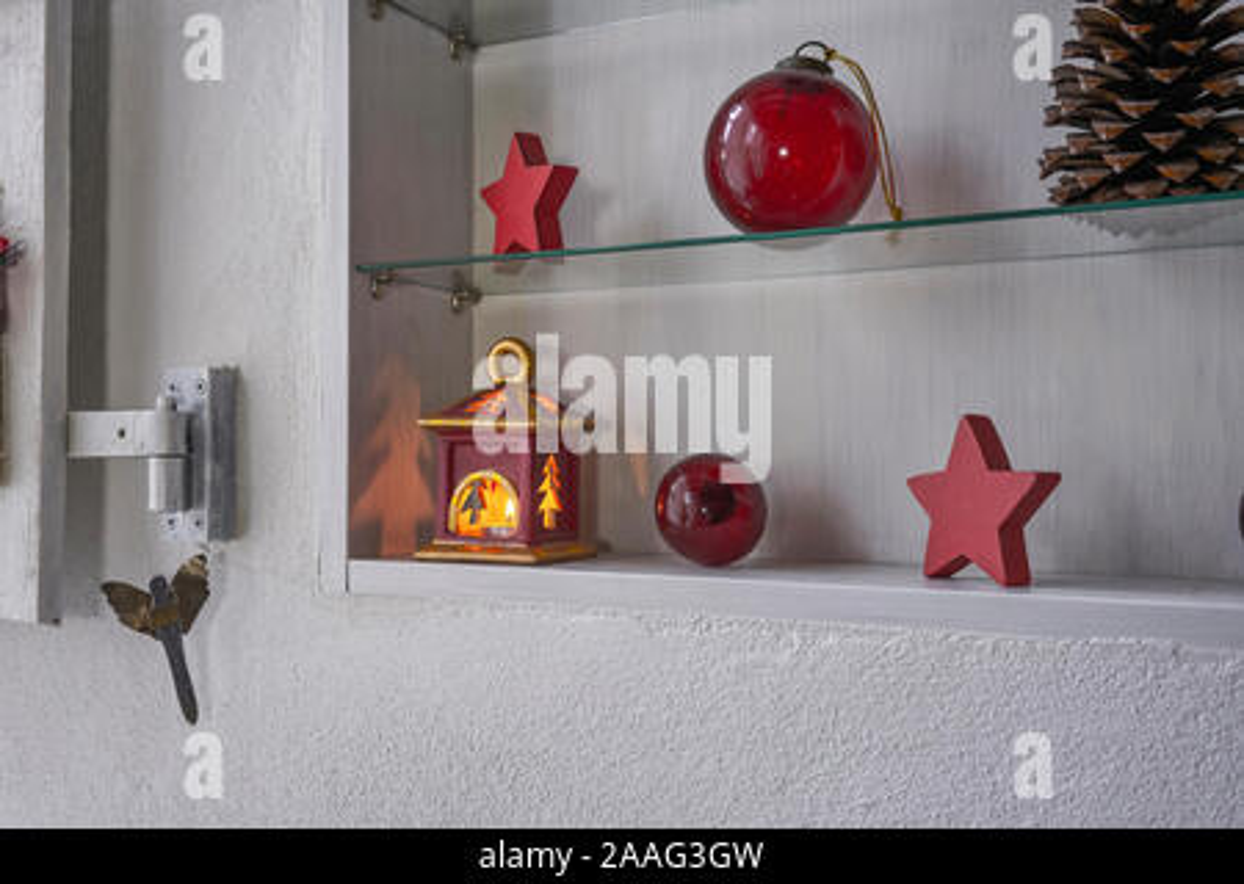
(1) Work out how far the metal wall bracket at pixel (175, 451) is from the camera's viewpoint.
Solution: The metal wall bracket at pixel (175, 451) appears at a camera distance of 113.3 cm.
(2) Is it the spot at pixel (460, 34) or the spot at pixel (869, 656) that's farther from the camera?
Solution: Of the spot at pixel (460, 34) and the spot at pixel (869, 656), the more remote from the camera is the spot at pixel (460, 34).
(3) Along the viewing direction, how far away is the gold hanging cord?
Solution: The gold hanging cord sits 104.5 cm from the camera.
